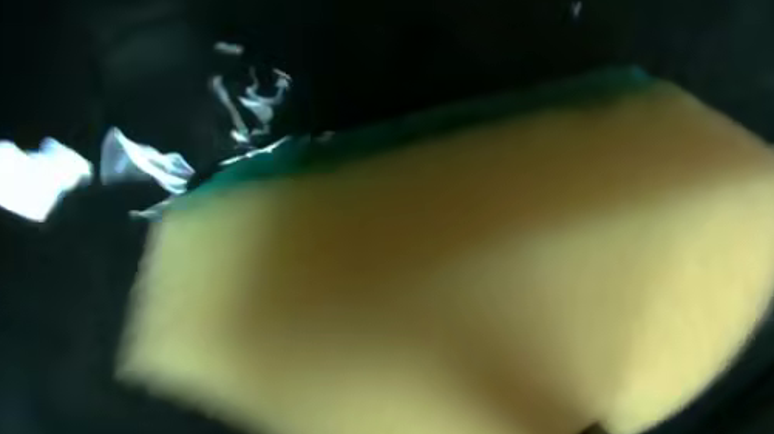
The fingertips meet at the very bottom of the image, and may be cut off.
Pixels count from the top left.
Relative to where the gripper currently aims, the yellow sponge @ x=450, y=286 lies 0 cm right and 4 cm up.
